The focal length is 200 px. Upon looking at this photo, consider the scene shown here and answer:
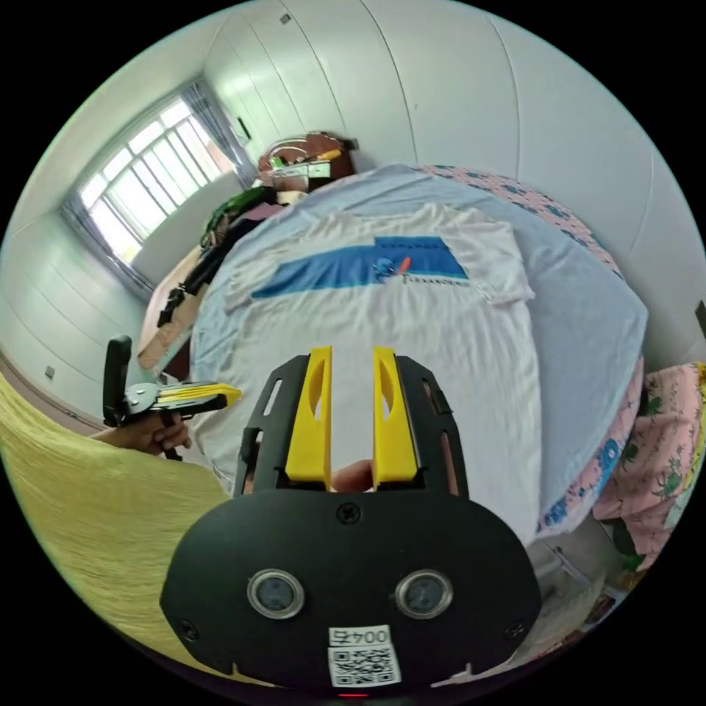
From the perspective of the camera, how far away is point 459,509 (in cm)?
4.4

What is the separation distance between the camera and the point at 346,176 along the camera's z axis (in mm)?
1109

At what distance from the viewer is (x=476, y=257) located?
343mm

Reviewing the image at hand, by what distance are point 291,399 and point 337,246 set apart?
1.598ft

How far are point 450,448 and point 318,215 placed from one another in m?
0.78

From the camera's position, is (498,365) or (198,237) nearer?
(498,365)

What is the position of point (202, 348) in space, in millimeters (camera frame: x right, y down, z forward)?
(-391, -32, 455)

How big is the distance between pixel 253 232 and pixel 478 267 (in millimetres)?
816

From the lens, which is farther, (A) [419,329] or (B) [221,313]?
(B) [221,313]

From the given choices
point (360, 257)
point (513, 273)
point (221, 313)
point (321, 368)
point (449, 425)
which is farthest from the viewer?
point (221, 313)

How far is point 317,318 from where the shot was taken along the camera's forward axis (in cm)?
37.7

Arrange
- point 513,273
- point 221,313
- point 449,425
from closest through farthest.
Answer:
point 449,425, point 513,273, point 221,313

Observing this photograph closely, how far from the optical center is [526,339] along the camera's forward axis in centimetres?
24.6

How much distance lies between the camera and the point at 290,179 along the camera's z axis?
140.2 centimetres

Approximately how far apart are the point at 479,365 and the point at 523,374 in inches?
2.76

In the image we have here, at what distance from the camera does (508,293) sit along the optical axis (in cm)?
28.0

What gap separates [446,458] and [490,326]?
29.1cm

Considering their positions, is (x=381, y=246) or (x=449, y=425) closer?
(x=449, y=425)

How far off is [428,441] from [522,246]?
53.4 cm

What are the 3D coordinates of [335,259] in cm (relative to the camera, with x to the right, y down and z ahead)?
(-3.8, -23.5, 44.5)

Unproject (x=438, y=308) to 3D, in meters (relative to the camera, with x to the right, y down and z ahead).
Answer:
(0.141, -0.085, 0.314)

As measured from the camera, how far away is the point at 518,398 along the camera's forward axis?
0.713 feet

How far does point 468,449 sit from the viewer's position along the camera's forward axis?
21.5cm
